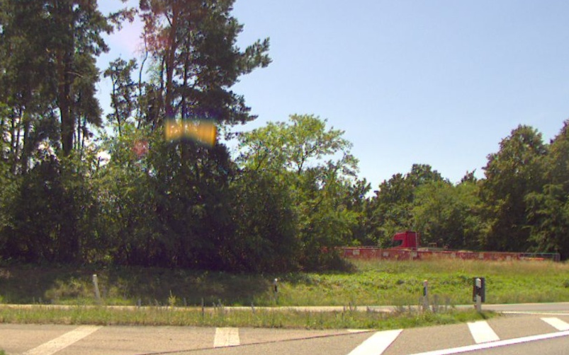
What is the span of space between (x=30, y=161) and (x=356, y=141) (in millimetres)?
19800

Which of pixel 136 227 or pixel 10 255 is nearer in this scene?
pixel 10 255

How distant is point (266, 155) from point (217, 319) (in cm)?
2173

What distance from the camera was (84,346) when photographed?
35.6ft

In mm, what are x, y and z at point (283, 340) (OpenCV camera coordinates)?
(-8, 2921, 13207)

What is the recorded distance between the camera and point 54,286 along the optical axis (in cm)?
2828

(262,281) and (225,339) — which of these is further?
(262,281)

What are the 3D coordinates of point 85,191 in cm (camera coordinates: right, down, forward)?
(-957, 57, 3317)

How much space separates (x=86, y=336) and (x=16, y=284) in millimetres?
17400

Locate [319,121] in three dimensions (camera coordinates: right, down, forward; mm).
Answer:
(1968, -3173, 44832)

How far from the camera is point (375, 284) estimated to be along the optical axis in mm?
35987

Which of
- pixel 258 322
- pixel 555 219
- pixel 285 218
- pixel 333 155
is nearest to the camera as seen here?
pixel 258 322

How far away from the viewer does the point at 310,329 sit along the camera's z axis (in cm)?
1535

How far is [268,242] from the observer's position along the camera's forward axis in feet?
119

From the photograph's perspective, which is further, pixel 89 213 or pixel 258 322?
pixel 89 213

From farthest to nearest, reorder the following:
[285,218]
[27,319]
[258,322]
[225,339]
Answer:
[285,218], [258,322], [27,319], [225,339]

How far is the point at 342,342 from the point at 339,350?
126 centimetres

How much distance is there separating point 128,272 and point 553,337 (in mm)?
19879

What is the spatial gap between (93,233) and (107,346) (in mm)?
22628

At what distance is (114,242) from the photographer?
33172 mm

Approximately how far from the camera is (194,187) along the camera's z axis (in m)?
34.7

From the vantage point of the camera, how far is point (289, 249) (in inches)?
1517

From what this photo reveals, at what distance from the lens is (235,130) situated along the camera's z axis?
38234 millimetres
